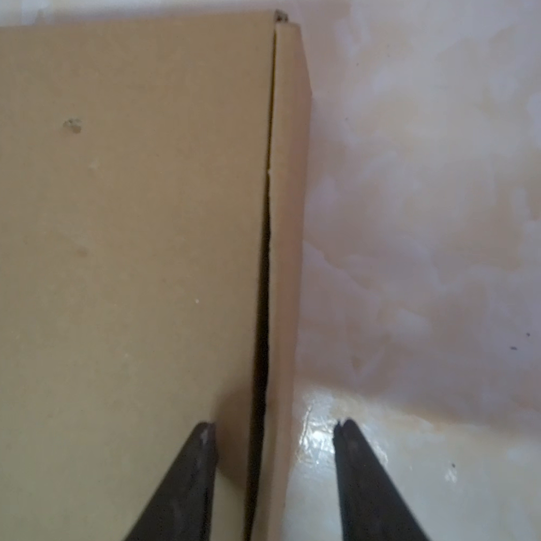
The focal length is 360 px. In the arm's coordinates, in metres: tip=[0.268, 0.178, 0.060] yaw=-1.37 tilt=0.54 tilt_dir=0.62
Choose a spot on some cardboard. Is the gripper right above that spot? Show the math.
Cardboard: pixel (77, 278)
Spot straight below the gripper: (271, 437)
Error right in the picture: about -0.058 m
Error up in the picture: about 0.039 m
Picture right, in the arm's axes = (cos(yaw), sin(yaw)) = (cos(-1.37), sin(-1.37)) = (0.199, -0.980)
Picture up, in the arm's axes = (-sin(yaw), cos(yaw)) = (0.980, 0.199)
Move = error right * picture right + error up * picture up = -0.058 * (0.199, -0.980) + 0.039 * (0.980, 0.199) = (0.027, 0.065) m
Target = tip + move = (0.268, 0.178) + (0.027, 0.065) = (0.295, 0.243) m
Distance to move = sqrt(0.027^2 + 0.065^2) = 0.070 m
Lined up (within 0.02 m)? 0.070 >= 0.02, so no
